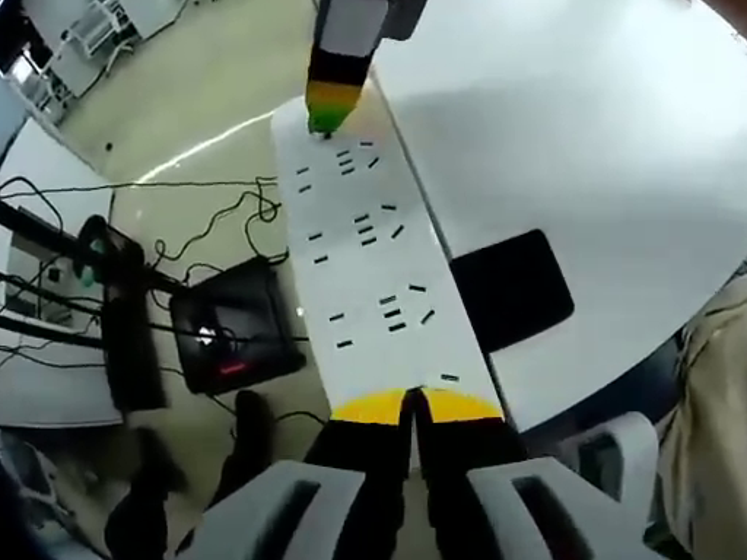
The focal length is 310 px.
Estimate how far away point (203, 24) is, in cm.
155.0
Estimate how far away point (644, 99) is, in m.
0.200
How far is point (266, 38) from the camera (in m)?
1.346
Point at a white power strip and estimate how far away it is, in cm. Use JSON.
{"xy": [385, 317], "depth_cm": 13.4}
